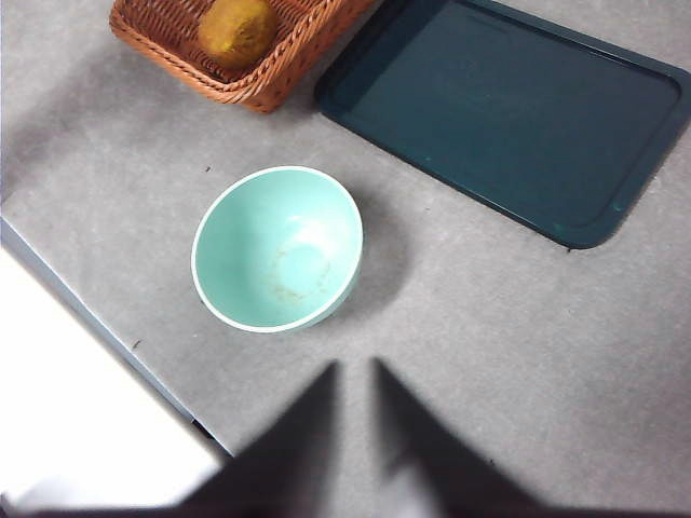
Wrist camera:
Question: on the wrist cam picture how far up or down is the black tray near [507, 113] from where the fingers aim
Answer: up by 3.9 cm

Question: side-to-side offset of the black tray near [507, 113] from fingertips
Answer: right by 12.0 cm

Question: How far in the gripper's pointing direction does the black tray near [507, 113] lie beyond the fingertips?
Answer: 29.3 cm

